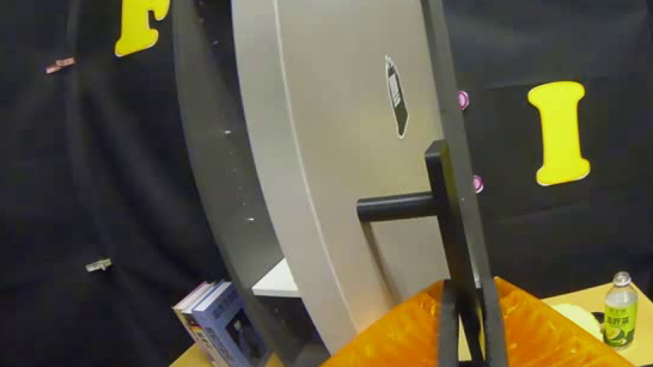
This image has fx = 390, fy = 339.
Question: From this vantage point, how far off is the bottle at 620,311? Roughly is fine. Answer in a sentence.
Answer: The bottle at 620,311 appears at a camera distance of 20 inches.

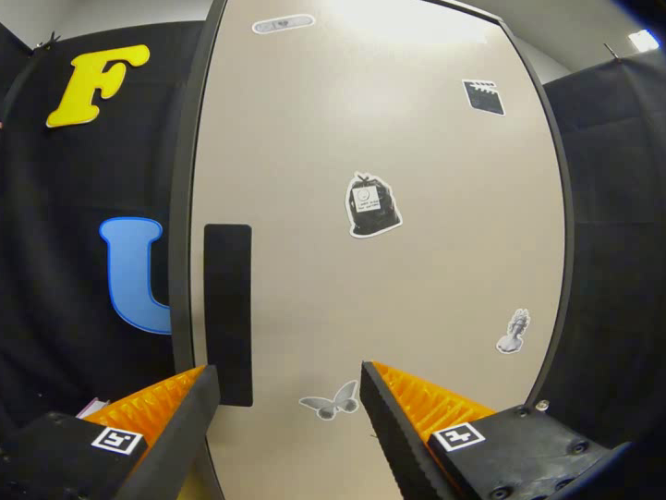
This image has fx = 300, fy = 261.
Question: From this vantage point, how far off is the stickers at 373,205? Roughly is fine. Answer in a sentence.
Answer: The stickers at 373,205 appear at a camera distance of 8 inches.

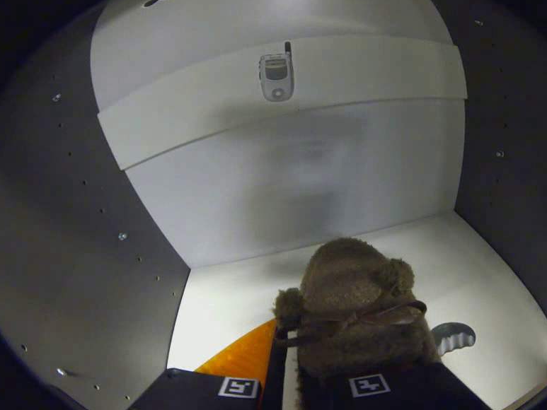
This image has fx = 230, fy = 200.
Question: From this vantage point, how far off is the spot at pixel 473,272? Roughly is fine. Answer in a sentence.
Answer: The spot at pixel 473,272 appears at a camera distance of 6 inches.

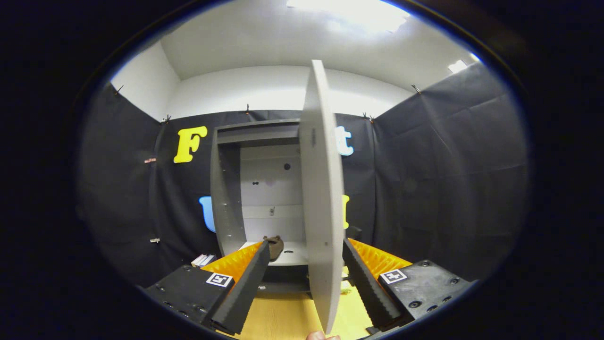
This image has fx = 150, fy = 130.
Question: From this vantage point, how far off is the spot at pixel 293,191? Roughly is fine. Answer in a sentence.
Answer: The spot at pixel 293,191 appears at a camera distance of 31 inches.

